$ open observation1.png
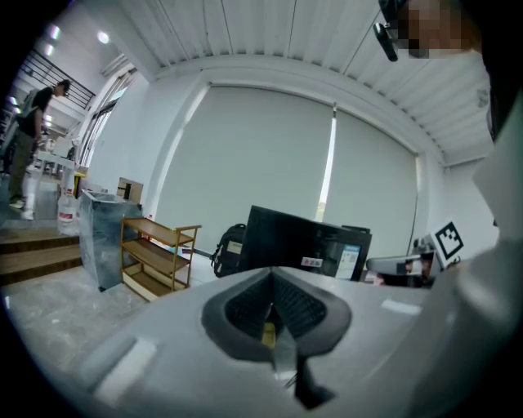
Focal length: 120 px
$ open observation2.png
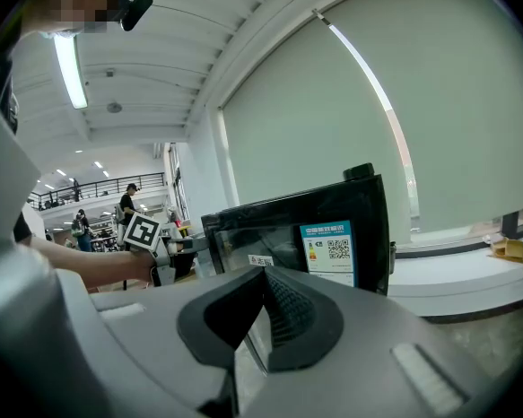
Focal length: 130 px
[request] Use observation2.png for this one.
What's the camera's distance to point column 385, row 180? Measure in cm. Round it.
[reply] In camera coordinates, point column 385, row 180 has a depth of 71 cm.
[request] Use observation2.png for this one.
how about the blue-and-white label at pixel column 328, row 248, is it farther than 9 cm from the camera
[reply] yes
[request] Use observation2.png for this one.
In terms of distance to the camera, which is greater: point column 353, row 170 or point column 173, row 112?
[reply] Between point column 353, row 170 and point column 173, row 112, the greater distance from the camera belongs to point column 173, row 112.
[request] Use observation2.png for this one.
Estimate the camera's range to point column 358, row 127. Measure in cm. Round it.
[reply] Point column 358, row 127 sits 74 cm from the camera.
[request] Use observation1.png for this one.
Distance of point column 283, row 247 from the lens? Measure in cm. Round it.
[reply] Relative to the camera, point column 283, row 247 sits at a depth of 30 cm.
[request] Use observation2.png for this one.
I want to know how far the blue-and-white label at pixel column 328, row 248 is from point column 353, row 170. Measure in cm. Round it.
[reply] The direct distance between the blue-and-white label at pixel column 328, row 248 and point column 353, row 170 works out to 12 cm.
